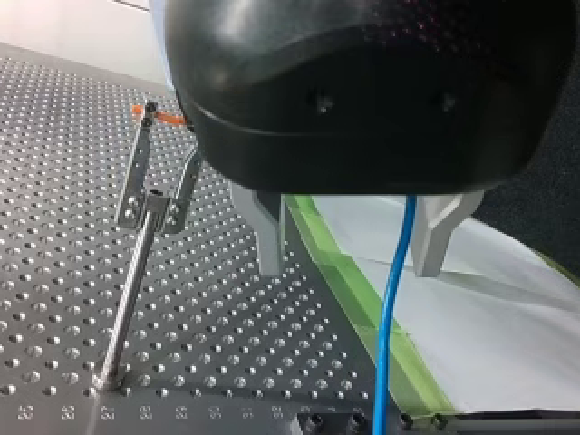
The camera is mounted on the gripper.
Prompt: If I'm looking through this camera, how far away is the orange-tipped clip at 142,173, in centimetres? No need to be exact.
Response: approximately 26 centimetres

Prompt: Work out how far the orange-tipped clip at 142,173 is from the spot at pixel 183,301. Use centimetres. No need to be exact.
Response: approximately 17 centimetres

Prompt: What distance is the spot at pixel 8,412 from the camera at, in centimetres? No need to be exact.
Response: approximately 28 centimetres

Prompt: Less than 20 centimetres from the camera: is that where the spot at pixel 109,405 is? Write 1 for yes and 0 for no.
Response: 0

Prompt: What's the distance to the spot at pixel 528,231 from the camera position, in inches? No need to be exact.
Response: approximately 33 inches

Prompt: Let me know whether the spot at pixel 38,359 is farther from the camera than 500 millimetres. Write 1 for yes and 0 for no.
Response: 0

